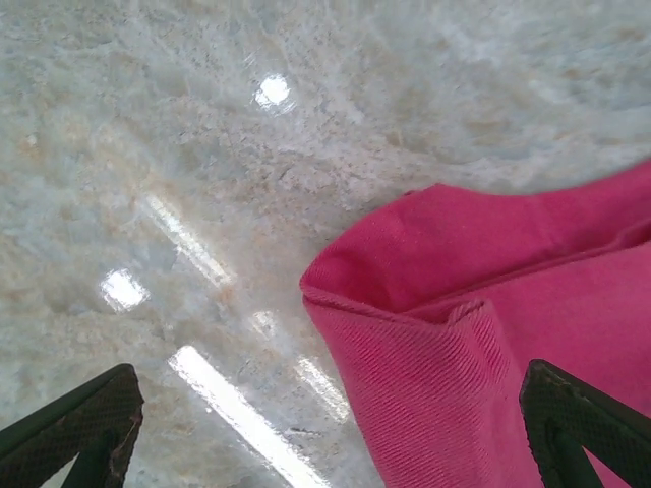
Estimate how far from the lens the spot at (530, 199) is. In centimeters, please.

It's 19.6 cm away.

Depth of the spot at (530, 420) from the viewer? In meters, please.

The camera is 0.091 m from the spot at (530, 420).

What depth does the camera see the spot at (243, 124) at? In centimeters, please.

19.1 cm.

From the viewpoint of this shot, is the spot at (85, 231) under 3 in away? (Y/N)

N.

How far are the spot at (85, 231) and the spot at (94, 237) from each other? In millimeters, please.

Around 5 mm.

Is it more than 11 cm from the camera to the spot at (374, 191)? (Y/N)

Y.

